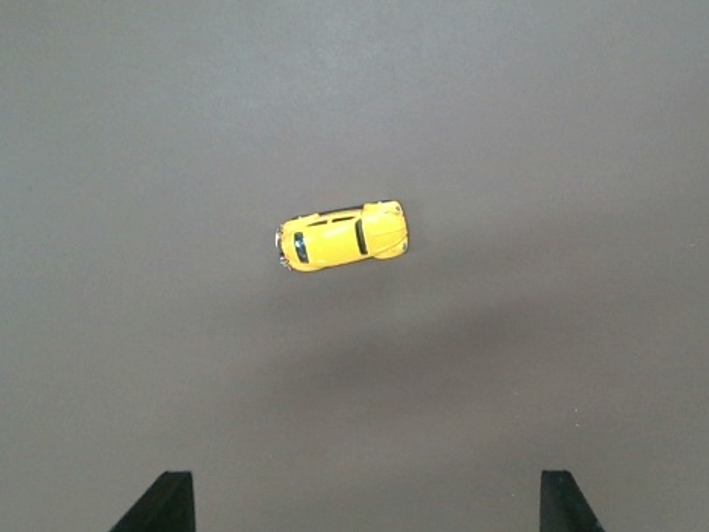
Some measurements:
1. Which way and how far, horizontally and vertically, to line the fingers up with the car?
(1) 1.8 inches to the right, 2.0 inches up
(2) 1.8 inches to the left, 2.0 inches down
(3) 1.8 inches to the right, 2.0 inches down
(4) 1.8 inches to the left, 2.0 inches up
(4) 1.8 inches to the left, 2.0 inches up
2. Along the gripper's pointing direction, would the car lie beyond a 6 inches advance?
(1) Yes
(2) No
(1) Yes
